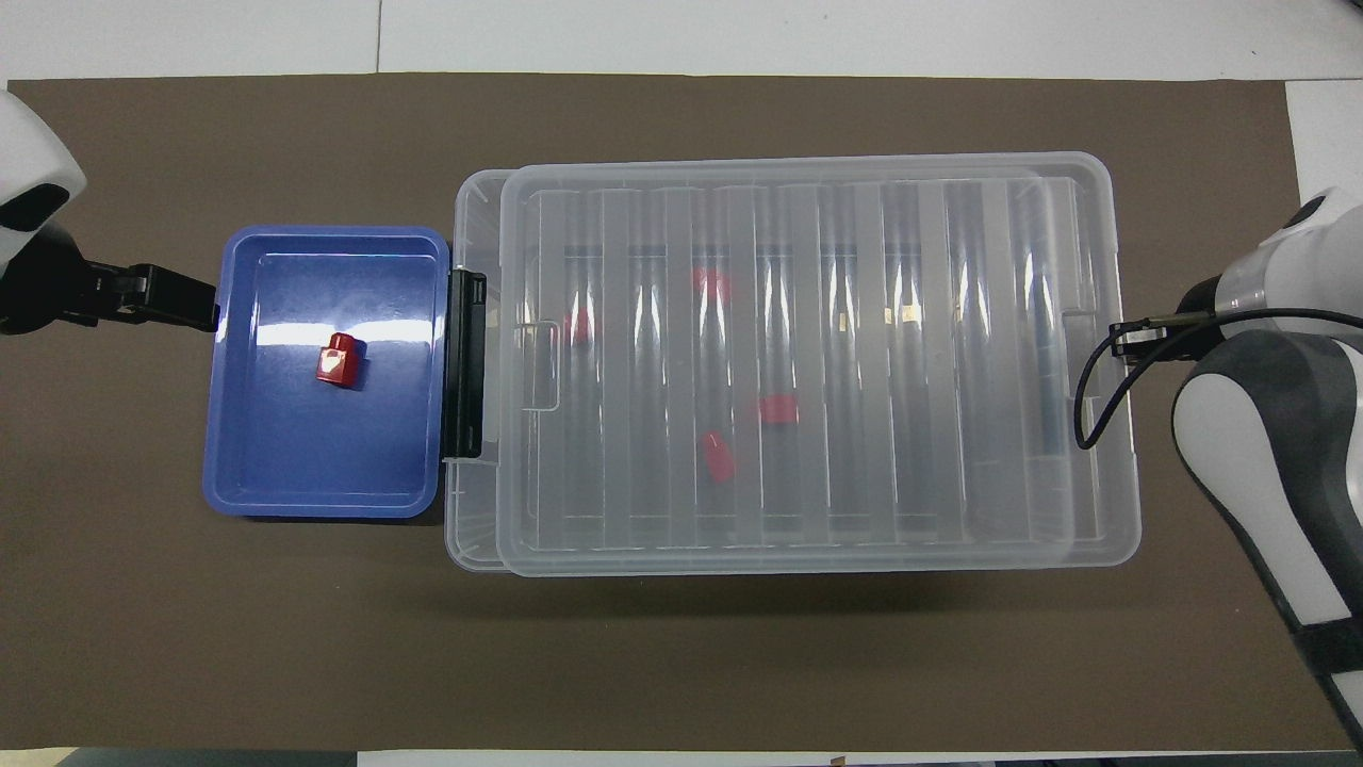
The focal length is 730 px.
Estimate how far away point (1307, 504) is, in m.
0.350
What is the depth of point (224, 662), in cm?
81.4
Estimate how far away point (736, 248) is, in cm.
69.3
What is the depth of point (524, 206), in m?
0.702
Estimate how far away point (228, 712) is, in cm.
81.1
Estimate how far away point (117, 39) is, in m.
0.917
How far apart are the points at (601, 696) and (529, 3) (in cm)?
83.9
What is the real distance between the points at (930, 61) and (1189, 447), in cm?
66.3
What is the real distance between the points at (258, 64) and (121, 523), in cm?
57.6
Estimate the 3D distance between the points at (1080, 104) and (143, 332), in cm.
116.3
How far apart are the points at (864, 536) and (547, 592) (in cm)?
37.6
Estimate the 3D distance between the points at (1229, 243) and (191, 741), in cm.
133.0
